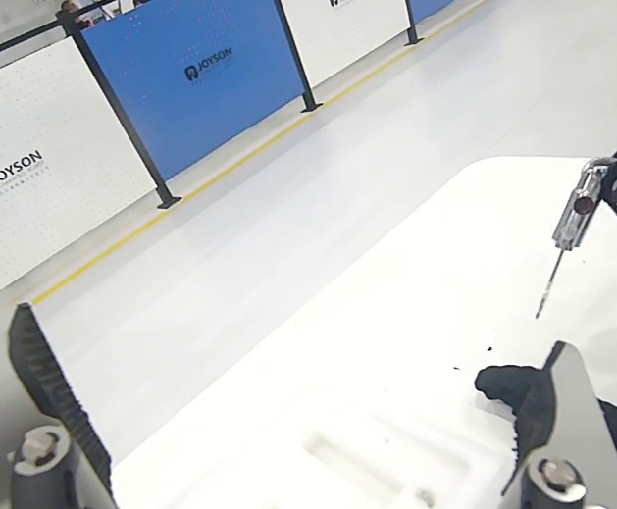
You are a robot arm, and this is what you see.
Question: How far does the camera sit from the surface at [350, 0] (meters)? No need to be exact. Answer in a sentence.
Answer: From the viewpoint of this photo, the surface at [350, 0] is 3.99 meters away.

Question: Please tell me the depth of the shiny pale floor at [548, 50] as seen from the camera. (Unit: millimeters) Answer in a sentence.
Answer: The camera sees the shiny pale floor at [548, 50] at a depth of 3079 millimeters.

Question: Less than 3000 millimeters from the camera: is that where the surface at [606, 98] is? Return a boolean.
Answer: true

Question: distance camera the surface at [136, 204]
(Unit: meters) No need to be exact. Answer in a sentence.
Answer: The estimated depth of the surface at [136, 204] from the camera is 3.13 meters.

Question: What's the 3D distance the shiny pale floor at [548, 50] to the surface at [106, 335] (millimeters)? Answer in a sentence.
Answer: Going straight from the shiny pale floor at [548, 50] to the surface at [106, 335] covers 3078 millimeters.

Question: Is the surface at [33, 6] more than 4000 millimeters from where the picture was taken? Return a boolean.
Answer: true

